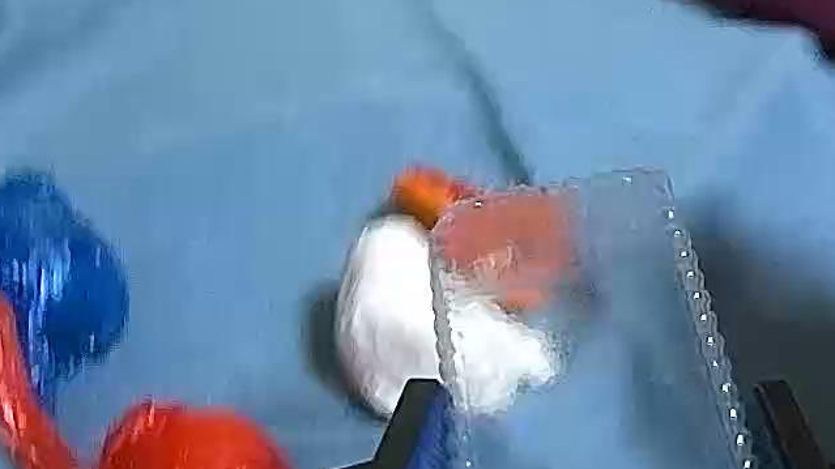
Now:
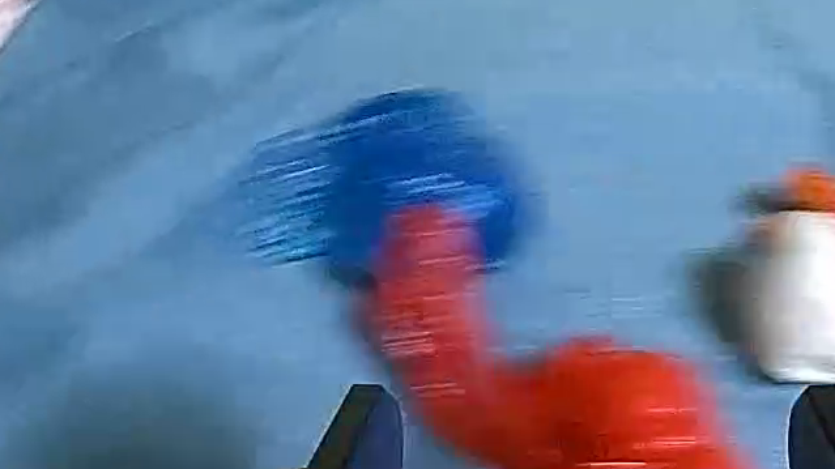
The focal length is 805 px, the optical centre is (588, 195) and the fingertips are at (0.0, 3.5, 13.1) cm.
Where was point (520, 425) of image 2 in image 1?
out of view
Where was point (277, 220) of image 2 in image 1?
out of view
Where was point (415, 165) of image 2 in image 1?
[0, 252]
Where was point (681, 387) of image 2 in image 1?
[245, 444]
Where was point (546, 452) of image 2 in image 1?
out of view
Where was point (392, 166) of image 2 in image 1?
out of view
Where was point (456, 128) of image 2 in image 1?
[33, 207]
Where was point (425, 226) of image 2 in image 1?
out of view
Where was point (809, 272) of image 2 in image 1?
[396, 287]
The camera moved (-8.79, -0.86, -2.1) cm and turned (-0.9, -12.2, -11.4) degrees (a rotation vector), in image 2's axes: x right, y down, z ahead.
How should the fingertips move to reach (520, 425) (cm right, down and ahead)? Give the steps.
In image 1: out of view, so can't triangulate
Estimated depth ~ 22.8 cm
Right of the camera ~ -2.0 cm
Down from the camera ~ 6.7 cm
From the fingertips = (right, down, depth) - fingertips = (-2.0, 6.7, 22.8) - (0.0, 3.5, 13.1) = (-2.0, 3.2, 9.7) cm
Between the fingers? no
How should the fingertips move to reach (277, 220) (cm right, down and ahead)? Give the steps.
In image 1: out of view, so can't triangulate
Estimated depth ~ 29.8 cm
Right of the camera ~ -12.2 cm
Down from the camera ~ 1.0 cm
From the fingertips = (right, down, depth) - fingertips = (-12.2, 1.0, 29.8) - (0.0, 3.5, 13.1) = (-12.2, -2.5, 16.7) cm
Between the fingers? no
